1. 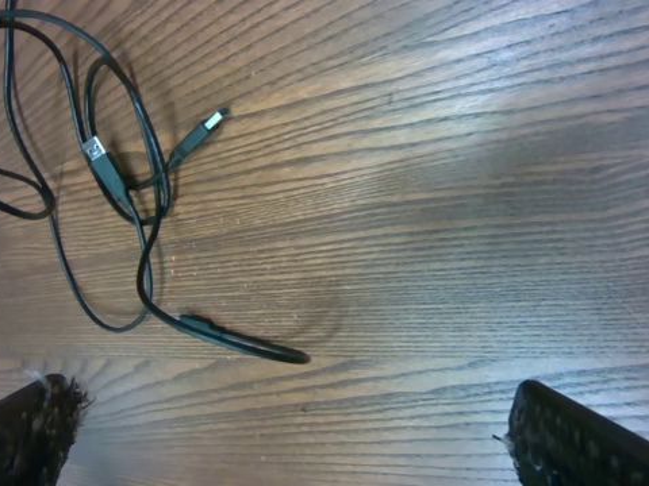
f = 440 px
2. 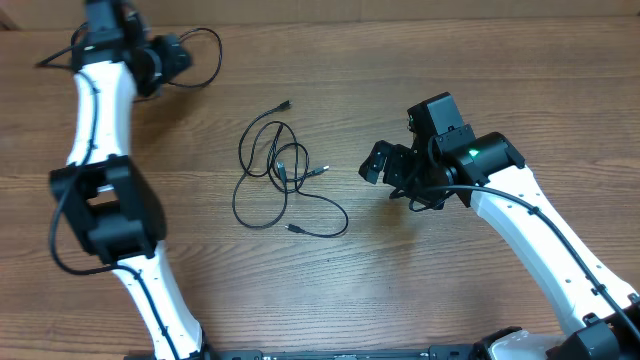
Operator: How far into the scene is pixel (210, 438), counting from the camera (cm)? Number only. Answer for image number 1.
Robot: 34.1
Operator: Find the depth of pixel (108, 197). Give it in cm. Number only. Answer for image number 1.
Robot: 31.0
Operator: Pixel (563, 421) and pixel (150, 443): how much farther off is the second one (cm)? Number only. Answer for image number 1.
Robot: 29.4
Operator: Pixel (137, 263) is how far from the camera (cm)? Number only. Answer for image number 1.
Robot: 32.0
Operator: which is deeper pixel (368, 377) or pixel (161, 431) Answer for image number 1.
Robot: pixel (161, 431)
